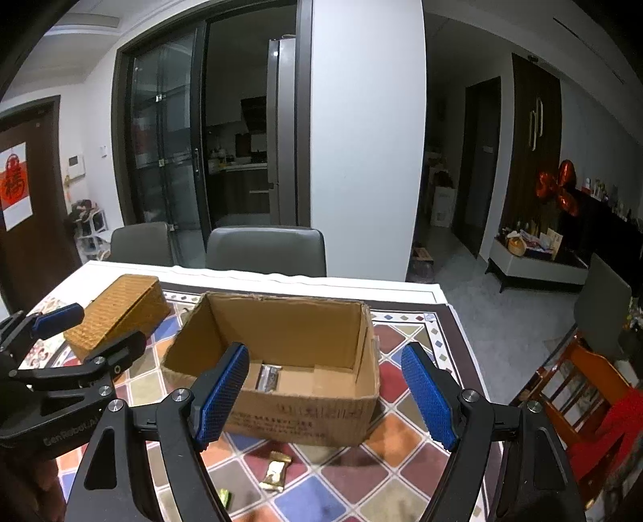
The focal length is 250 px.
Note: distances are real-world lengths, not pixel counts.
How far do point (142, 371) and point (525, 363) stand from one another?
1.894m

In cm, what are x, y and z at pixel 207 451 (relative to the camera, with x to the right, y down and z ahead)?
(-16.6, 24.7, 25.6)

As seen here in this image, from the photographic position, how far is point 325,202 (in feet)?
4.306

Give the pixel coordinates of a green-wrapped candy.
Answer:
[225, 498]

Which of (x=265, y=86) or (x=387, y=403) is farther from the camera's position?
(x=265, y=86)

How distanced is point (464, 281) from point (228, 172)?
3235 millimetres

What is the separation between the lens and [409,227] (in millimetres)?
1329

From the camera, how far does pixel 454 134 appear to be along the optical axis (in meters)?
2.755

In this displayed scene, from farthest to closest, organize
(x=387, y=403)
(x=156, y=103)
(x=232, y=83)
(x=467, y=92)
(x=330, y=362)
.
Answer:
(x=232, y=83)
(x=467, y=92)
(x=156, y=103)
(x=330, y=362)
(x=387, y=403)

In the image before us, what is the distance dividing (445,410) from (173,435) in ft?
0.270

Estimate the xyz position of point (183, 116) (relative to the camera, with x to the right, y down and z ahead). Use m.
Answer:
(-0.939, -1.057, 1.185)

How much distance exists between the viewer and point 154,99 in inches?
42.89

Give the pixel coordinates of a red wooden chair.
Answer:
[583,386]

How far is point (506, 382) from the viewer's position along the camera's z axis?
107.9cm

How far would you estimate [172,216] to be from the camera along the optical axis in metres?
1.575

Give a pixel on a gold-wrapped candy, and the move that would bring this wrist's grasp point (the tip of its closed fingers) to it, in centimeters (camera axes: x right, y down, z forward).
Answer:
(275, 471), offset (-6.4, 21.1, 11.0)

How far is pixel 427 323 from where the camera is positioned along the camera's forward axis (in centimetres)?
50.6

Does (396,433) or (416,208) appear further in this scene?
(416,208)

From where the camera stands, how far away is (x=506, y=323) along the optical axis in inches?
59.51

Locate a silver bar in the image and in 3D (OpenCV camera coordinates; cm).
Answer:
[268, 376], at (-9.0, 16.0, 36.6)

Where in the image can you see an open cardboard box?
[306, 414]

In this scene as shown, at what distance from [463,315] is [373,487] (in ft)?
5.551
